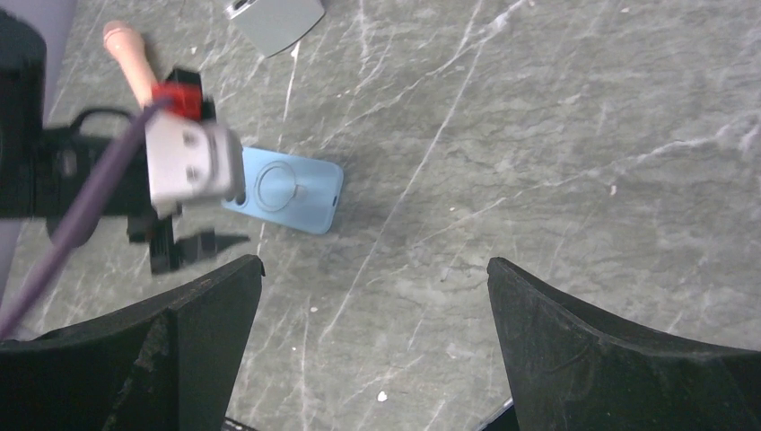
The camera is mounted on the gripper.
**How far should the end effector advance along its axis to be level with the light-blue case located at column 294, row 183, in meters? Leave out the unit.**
0.208

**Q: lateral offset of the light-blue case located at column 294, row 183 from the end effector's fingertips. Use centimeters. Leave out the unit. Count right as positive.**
-9.3

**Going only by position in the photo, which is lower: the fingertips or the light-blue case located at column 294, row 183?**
the fingertips

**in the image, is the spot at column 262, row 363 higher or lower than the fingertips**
lower

